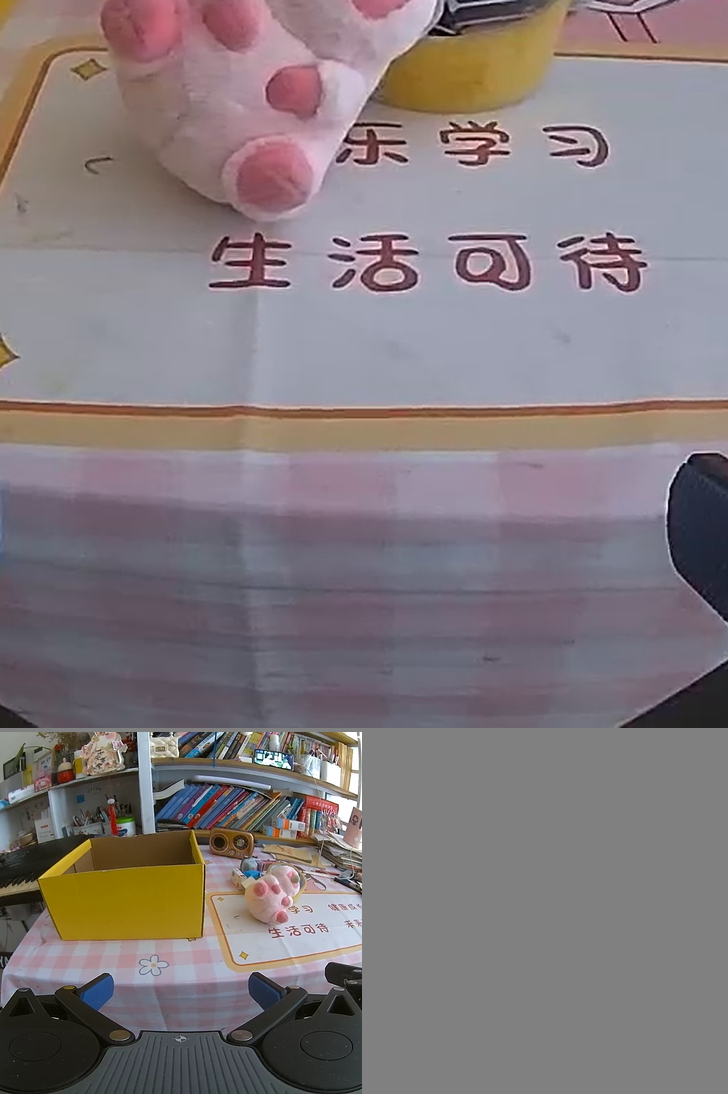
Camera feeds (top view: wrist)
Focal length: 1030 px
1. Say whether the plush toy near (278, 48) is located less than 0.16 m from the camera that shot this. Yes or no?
no
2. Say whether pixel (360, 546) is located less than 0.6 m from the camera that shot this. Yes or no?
yes
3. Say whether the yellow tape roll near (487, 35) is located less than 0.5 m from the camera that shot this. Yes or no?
yes
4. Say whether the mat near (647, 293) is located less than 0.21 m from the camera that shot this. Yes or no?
no
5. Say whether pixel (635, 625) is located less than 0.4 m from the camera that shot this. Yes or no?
yes
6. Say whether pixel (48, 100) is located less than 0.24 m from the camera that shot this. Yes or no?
no
